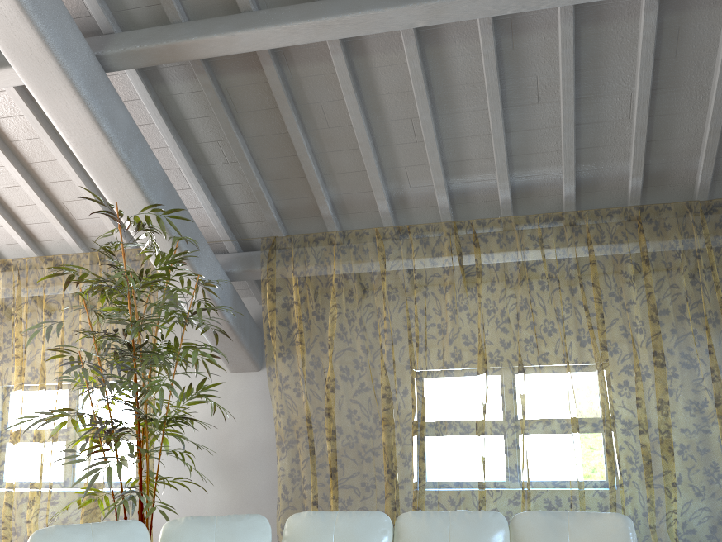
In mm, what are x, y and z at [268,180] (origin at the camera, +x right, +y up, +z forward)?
(-652, 641, 5201)

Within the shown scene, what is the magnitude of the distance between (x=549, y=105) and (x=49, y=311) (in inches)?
471

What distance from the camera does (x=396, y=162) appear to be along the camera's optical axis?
4.95 meters

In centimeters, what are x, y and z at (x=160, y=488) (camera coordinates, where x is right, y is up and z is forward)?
(-169, -184, 621)

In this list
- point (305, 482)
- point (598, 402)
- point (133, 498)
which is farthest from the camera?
point (305, 482)

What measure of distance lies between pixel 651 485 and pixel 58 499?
1035 centimetres

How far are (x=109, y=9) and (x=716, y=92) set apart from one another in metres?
3.52

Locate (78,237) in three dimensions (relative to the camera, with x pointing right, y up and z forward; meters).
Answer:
(-2.26, 0.27, 5.91)

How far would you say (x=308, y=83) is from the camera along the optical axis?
177 inches

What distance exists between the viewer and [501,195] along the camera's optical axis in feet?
16.4

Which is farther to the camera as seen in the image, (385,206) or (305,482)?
(305,482)

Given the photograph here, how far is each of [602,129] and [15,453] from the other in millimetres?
18519

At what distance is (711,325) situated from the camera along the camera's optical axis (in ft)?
31.8

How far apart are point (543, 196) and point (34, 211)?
12.7ft

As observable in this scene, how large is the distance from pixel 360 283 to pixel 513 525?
906cm

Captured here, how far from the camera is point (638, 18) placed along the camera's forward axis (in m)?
3.95

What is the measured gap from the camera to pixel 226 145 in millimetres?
4972

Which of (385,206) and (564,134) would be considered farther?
(385,206)

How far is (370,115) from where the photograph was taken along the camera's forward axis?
15.3ft

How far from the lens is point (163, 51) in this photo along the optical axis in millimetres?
4098

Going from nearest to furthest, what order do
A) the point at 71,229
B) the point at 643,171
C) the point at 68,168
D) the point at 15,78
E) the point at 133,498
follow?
the point at 133,498, the point at 15,78, the point at 643,171, the point at 68,168, the point at 71,229

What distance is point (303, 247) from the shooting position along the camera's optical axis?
12.1 m

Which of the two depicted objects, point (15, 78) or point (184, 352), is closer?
point (184, 352)
